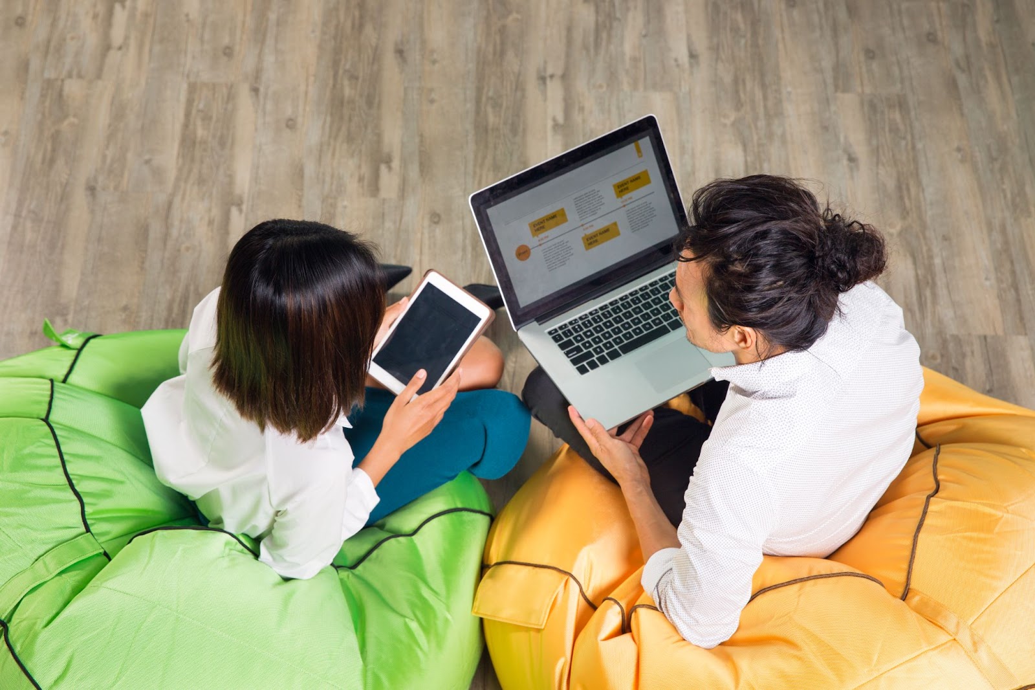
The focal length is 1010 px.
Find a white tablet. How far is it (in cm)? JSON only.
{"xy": [429, 334], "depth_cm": 180.1}
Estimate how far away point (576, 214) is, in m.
1.769
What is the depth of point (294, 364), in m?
1.389
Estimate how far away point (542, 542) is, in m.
1.714
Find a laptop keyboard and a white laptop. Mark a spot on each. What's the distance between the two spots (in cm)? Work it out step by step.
Laptop keyboard: pixel (618, 325), depth ~ 182.4 cm
White laptop: pixel (598, 270), depth ~ 183.2 cm
Offset across the image ~ 10.6 cm
Depth offset = 183.2 - 182.4 = 0.8 cm
Total distance = sqrt(offset across the image**2 + depth offset**2) = sqrt(10.6**2 + 0.8**2) = 10.6 cm
